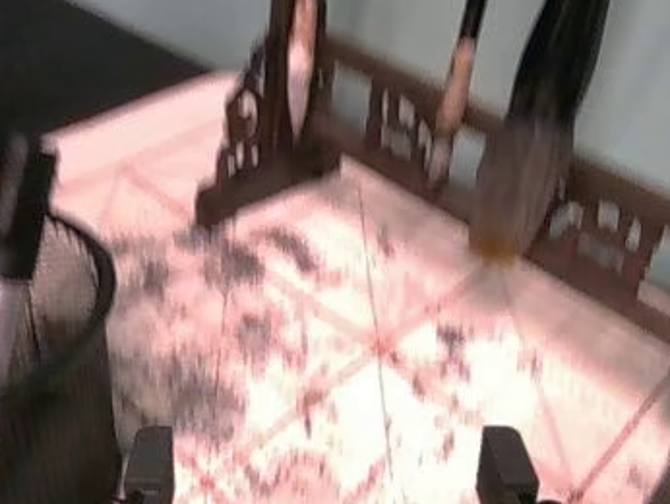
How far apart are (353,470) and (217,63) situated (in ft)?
1.158

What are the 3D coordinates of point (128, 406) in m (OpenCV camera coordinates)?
(-0.094, 0.070, 0.347)

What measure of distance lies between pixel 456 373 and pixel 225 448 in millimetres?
120

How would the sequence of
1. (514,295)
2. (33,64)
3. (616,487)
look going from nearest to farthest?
(616,487) → (514,295) → (33,64)

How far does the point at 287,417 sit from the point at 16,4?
52.5cm

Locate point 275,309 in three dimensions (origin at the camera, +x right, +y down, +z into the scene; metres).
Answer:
(-0.032, 0.030, 0.405)

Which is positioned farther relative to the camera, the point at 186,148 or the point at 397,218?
the point at 186,148

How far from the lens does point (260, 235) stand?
0.444 meters

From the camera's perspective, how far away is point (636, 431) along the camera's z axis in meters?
0.366

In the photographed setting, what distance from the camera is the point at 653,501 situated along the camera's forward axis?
32.7cm

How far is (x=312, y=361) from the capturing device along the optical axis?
38.0 centimetres

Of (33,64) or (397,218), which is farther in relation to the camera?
(33,64)

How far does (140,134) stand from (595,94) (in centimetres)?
29.0

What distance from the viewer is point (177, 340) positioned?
0.382 m

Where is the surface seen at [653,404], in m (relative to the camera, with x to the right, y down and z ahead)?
(0.152, 0.073, 0.378)

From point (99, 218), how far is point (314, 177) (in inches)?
5.25

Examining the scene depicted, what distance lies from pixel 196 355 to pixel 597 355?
0.203 meters

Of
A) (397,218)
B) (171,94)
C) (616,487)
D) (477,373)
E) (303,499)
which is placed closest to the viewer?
(303,499)

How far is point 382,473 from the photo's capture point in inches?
13.10

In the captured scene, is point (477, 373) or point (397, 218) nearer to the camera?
point (477, 373)

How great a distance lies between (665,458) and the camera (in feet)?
1.161

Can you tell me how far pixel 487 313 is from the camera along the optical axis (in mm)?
413

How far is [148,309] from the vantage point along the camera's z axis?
398mm
